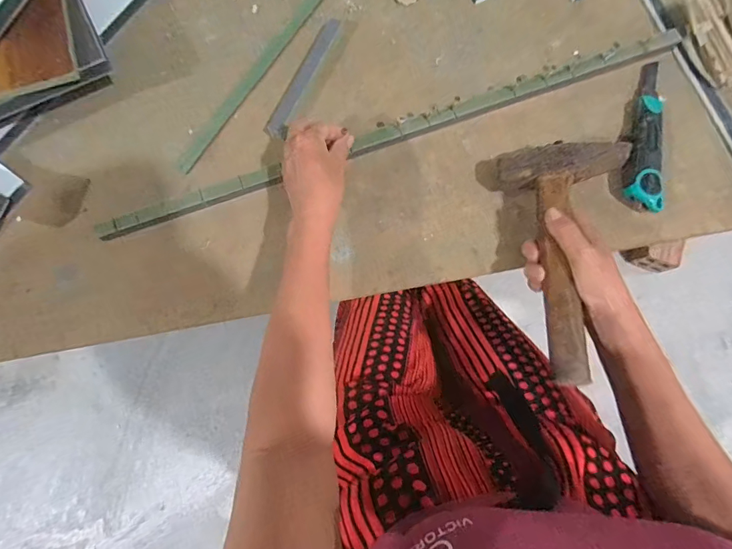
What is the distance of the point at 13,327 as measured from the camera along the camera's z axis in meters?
0.442

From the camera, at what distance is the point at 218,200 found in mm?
456

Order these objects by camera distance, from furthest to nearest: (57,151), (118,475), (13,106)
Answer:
(118,475), (57,151), (13,106)

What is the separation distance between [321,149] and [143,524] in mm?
1024

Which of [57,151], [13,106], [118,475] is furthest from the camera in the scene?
[118,475]

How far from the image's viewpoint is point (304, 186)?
0.381 metres

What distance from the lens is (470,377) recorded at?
1.576ft

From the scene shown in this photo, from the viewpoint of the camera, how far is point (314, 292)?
0.357 m

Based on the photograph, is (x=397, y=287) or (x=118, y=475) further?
(x=118, y=475)

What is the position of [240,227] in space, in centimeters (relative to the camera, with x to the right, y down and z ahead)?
(-14.0, -5.3, 45.5)

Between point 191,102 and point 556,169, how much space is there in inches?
16.83

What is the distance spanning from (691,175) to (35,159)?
30.03 inches

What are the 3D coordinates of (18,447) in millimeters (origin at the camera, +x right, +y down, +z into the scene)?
(-859, 428, 1006)

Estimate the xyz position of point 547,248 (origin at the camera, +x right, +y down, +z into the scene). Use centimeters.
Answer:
(17.6, -2.6, 39.4)

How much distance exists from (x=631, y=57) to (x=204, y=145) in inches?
19.92

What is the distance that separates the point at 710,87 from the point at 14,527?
153.9 cm

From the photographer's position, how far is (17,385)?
102.0 cm

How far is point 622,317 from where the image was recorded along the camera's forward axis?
1.173ft

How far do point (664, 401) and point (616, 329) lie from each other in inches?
2.64

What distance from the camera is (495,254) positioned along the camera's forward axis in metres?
0.444

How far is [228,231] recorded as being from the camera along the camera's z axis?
1.490 ft

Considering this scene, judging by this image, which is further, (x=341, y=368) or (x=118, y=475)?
(x=118, y=475)
